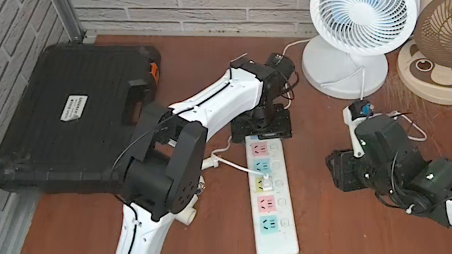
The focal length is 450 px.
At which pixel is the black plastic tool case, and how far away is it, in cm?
(80, 109), 98.2 cm
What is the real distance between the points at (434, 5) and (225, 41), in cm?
55.1
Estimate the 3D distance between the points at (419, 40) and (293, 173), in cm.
39.7
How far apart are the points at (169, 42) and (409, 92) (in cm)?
63.5
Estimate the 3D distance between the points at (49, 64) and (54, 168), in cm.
28.8
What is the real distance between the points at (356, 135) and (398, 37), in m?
0.35
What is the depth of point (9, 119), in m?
0.97
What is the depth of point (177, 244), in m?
0.88
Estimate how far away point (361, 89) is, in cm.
107.5
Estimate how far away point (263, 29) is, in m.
1.26
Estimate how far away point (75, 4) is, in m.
1.19
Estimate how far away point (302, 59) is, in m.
1.15
